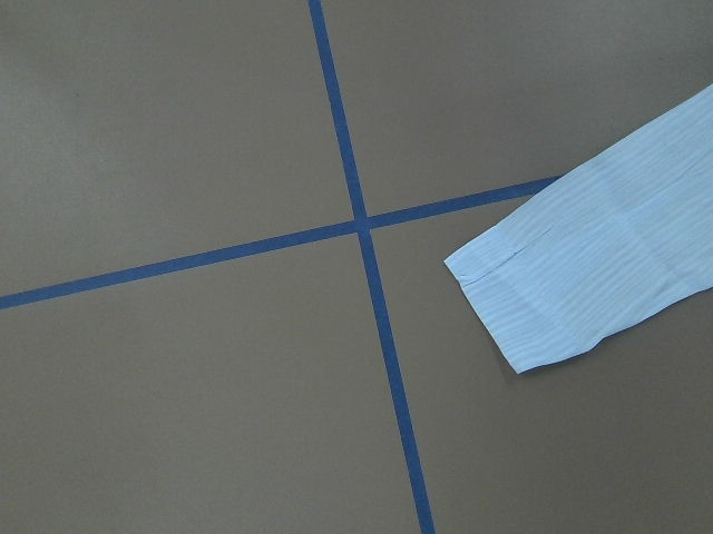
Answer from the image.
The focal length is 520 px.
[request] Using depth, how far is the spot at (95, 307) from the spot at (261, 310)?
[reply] 13.2 cm
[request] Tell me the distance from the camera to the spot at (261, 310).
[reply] 39.8 cm
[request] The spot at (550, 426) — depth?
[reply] 37.6 cm
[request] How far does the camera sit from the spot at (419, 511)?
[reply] 37.5 cm
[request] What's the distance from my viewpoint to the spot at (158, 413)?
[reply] 39.3 cm
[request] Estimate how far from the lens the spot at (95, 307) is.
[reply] 40.6 cm
